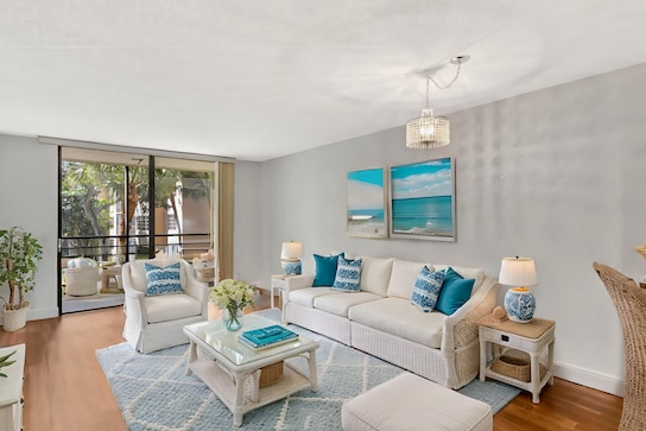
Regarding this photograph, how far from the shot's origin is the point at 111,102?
10.7 ft

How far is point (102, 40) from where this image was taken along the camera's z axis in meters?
2.13

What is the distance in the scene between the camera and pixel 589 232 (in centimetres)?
281

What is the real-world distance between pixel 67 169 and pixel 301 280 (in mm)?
4046

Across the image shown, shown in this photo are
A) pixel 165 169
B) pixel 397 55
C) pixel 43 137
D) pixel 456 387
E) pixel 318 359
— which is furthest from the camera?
pixel 165 169

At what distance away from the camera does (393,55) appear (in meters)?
2.36

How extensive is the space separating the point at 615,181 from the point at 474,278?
1344 millimetres

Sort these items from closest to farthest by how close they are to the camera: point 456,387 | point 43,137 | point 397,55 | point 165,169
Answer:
point 397,55 < point 456,387 < point 43,137 < point 165,169

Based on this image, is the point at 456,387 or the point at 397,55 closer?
the point at 397,55

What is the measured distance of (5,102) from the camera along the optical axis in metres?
3.27

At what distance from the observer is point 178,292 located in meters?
4.24

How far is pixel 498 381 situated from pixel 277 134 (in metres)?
3.64

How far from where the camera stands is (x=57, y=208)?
194 inches

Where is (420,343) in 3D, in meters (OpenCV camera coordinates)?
(0.83, 1.08, 2.98)

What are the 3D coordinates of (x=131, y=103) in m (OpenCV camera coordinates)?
(-1.81, -1.06, 3.32)

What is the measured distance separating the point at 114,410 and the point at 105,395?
0.91 feet

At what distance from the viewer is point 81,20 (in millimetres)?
1906

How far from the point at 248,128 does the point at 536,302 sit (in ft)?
11.7

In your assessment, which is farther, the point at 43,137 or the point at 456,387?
the point at 43,137

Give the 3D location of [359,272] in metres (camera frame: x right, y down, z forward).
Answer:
(0.44, 0.69, 4.28)

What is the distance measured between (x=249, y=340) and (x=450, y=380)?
160 centimetres

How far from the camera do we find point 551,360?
9.44 ft
